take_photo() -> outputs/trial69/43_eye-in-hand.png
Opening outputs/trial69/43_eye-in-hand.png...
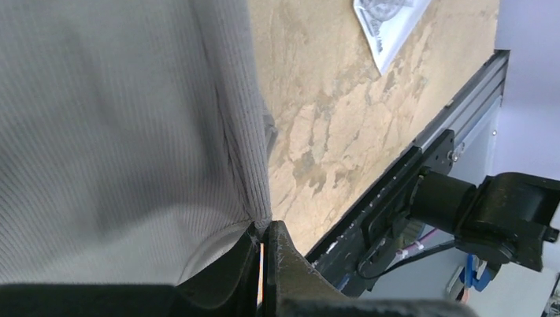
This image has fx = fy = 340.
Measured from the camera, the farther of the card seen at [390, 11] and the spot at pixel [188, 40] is the card seen at [390, 11].
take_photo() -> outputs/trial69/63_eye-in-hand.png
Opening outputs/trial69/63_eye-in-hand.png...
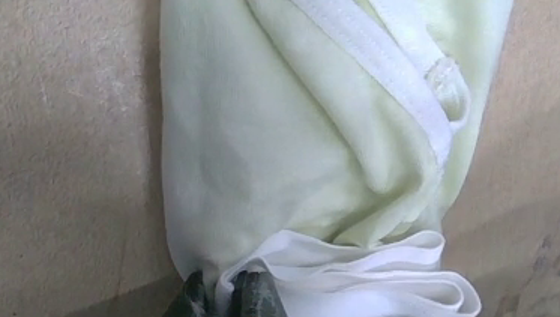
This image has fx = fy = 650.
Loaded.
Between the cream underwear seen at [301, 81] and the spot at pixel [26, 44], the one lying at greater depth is the cream underwear seen at [301, 81].
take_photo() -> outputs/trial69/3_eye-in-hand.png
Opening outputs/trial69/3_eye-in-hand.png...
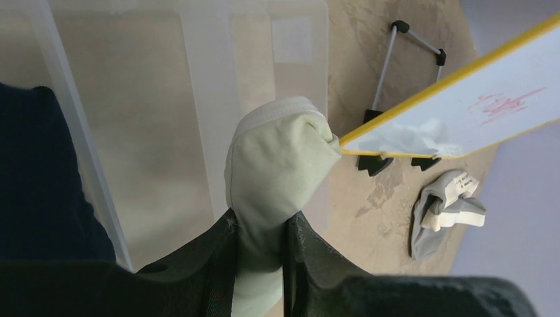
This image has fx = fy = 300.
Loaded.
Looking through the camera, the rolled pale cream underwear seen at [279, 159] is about 116 mm away.
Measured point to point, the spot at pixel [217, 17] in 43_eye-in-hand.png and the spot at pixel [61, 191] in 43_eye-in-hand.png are 106 mm apart.
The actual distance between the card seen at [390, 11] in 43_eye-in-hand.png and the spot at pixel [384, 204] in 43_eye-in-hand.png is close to 193 mm.
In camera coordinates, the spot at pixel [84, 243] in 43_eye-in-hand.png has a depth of 166 mm.
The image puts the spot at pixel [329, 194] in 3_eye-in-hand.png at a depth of 330 mm.
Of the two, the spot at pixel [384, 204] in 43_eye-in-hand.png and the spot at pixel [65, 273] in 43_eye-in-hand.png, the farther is the spot at pixel [384, 204] in 43_eye-in-hand.png.
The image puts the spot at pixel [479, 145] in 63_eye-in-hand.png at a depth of 189 mm.
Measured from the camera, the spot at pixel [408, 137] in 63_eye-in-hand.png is 153 mm away.
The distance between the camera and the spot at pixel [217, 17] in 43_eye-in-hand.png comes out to 163 mm.
